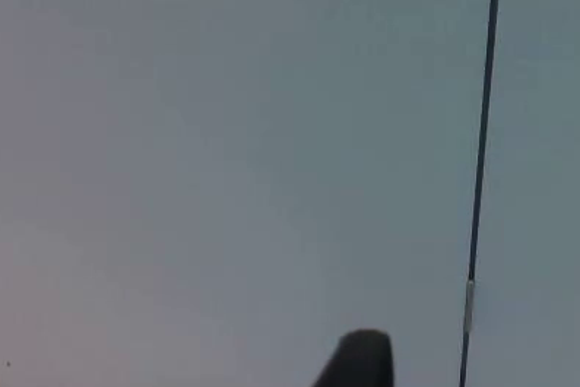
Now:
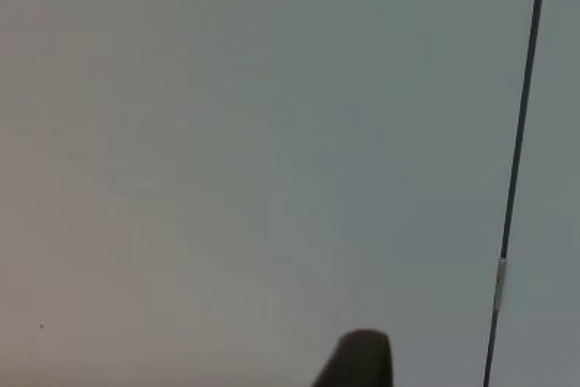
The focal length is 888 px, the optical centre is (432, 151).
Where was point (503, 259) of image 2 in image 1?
[471, 281]
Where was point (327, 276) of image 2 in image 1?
[294, 301]
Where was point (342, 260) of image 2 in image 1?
[308, 284]
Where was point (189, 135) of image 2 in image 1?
[144, 161]
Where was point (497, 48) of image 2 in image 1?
[453, 63]
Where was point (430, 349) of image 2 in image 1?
[403, 372]
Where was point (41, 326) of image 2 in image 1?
[3, 363]
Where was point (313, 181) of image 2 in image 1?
[274, 204]
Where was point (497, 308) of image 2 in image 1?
[469, 328]
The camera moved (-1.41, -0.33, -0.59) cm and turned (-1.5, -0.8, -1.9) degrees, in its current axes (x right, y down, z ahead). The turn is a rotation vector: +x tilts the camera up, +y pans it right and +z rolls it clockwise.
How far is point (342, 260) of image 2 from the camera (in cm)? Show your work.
In image 1: (308, 284)
Lens distortion: small
With the camera's turn undone = (308, 284) rotated by (1.5, 0.8, 1.9) degrees = (317, 256)
Disparity in x = 317 - 342 = -25 px
Pixels from centre = 317 - 432 = -115 px
Depth = (focal length · move right - pixels from centre · move ahead) / disparity = (888 · (-1.41) - (-115) · (-0.59)) / (-25) = (-1252.08 - 67.85) / (-25) = -1319.93 / (-25) = 52.8 cm
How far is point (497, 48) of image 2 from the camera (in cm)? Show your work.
In image 1: (453, 63)
Lens distortion: small
With the camera's turn undone = (453, 63) rotated by (1.5, 0.8, 1.9) degrees = (469, 40)
Disparity in x = 469 - 497 = -28 px
Pixels from centre = 469 - 432 = 37 px
Depth = (focal length · move right - pixels from centre · move ahead) / disparity = (888 · (-1.41) - 37 · (-0.59)) / (-28) = (-1252.08 - (-21.83)) / (-28) = -1230.25 / (-28) = 43.9 cm
